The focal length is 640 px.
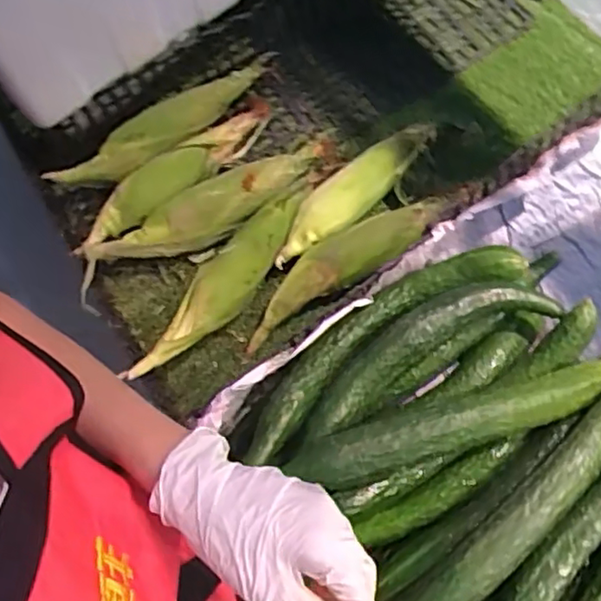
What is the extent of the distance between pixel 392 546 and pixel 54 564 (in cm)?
41.7

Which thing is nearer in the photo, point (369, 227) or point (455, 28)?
point (369, 227)

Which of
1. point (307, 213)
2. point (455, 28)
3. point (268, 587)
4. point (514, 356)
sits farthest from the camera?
point (455, 28)

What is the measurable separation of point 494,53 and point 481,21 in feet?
0.155

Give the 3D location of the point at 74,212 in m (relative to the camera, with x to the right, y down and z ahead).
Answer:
(-0.297, -0.115, 0.842)

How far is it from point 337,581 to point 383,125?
2.103ft

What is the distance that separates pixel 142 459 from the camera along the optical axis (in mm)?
390

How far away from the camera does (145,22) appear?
2.507ft

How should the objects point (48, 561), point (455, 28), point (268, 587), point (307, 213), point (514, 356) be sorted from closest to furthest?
point (48, 561)
point (268, 587)
point (514, 356)
point (307, 213)
point (455, 28)

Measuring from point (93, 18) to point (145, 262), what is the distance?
0.952 ft

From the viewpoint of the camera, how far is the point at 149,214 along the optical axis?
79.3cm

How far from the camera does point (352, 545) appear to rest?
0.371 m

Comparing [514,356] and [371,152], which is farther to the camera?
[371,152]

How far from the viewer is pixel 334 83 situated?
34.78 inches

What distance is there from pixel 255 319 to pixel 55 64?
38.7cm

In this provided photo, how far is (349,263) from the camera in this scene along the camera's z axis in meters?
0.751

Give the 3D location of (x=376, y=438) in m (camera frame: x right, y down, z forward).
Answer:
(0.071, 0.130, 0.605)

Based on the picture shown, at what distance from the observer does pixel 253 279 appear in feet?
2.552

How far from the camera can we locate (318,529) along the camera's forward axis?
358 millimetres

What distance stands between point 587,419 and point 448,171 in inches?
16.22

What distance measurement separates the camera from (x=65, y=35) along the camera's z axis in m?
0.746

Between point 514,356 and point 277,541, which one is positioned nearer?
point 277,541

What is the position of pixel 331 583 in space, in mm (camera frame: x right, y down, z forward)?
(17, 158, 358)
